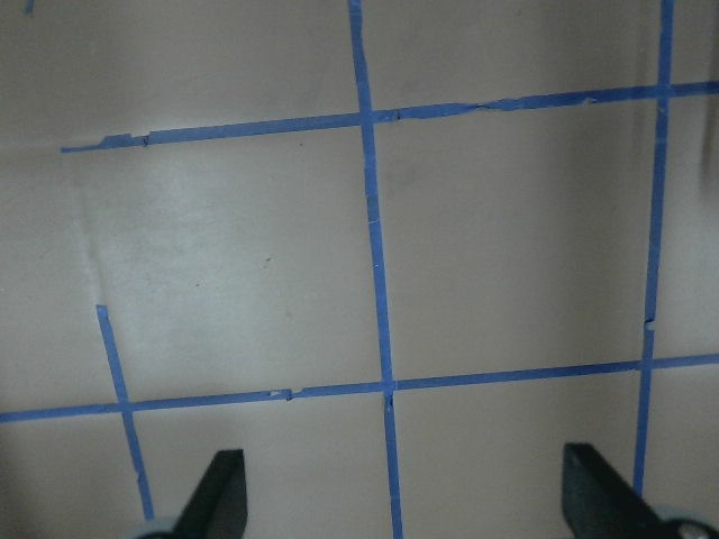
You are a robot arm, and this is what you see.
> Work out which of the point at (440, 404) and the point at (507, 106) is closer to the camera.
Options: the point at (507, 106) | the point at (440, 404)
the point at (507, 106)
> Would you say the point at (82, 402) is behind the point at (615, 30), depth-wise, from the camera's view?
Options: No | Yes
Yes
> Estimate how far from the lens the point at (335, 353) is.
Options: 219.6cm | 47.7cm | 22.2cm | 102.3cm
47.7cm
